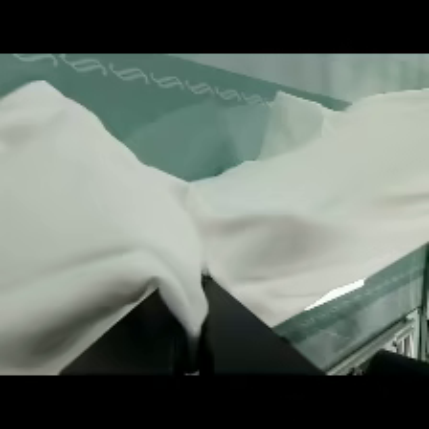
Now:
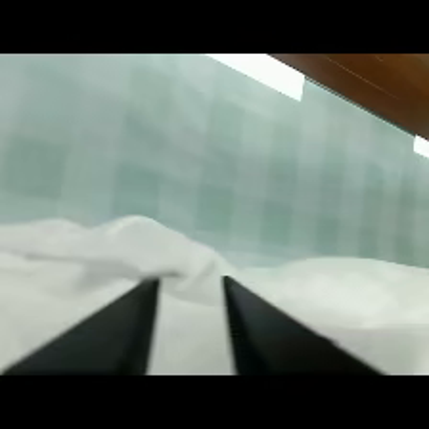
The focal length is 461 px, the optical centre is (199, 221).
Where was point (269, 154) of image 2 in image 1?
out of view
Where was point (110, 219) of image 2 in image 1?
out of view
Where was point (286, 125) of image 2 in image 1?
out of view
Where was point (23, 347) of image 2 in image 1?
out of view
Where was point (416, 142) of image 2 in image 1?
out of view
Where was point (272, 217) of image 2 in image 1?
out of view
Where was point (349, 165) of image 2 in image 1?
out of view
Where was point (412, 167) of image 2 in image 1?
out of view
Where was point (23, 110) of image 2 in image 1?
out of view
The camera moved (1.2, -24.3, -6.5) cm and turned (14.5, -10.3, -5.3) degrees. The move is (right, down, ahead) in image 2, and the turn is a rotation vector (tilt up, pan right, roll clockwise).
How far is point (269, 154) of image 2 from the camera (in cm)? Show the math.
Same point in image 1: out of view, so can't triangulate
Depth by eye ≈ 44.3 cm
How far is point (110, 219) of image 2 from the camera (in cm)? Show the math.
Same point in image 1: out of view, so can't triangulate
Depth by eye ≈ 34.3 cm
